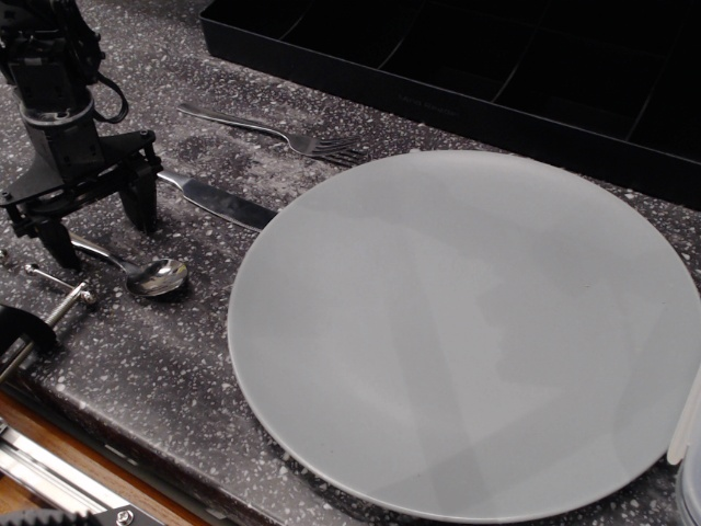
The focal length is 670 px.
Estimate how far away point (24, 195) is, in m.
0.391
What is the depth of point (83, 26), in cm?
35.6
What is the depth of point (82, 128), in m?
0.382
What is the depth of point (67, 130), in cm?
36.7
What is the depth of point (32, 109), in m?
0.363
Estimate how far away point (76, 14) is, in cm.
34.4
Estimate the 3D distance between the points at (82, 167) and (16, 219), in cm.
5.1
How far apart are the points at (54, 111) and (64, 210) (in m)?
0.075
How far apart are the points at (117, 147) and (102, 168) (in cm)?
2.1
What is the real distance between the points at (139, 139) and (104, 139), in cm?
2.2
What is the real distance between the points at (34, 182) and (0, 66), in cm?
7.4
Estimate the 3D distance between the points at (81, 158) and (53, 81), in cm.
5.5
